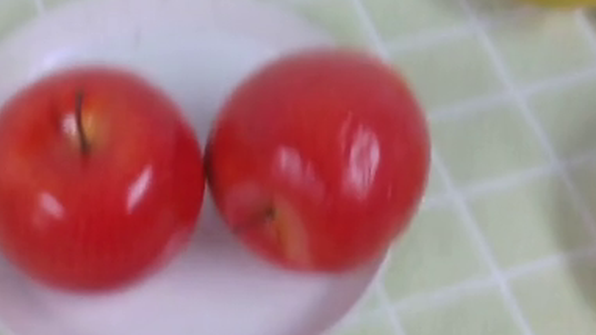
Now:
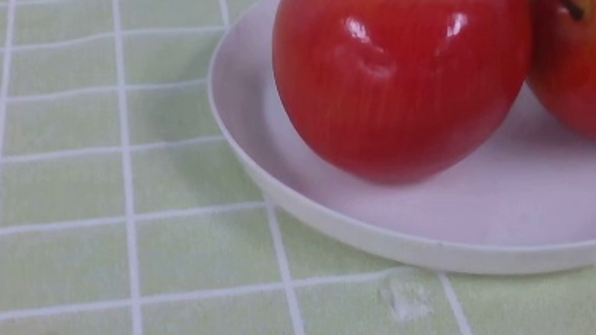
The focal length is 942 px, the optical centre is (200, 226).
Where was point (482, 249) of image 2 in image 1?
out of view
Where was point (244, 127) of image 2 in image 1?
out of view
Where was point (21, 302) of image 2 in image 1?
out of view
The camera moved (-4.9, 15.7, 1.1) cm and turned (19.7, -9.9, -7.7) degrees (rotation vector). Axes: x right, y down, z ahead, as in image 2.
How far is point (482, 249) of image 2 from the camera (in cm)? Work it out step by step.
In image 1: out of view, so can't triangulate
Estimated depth ~ 27.4 cm
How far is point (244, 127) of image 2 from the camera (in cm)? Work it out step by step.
In image 1: out of view, so can't triangulate
Estimated depth ~ 33.7 cm
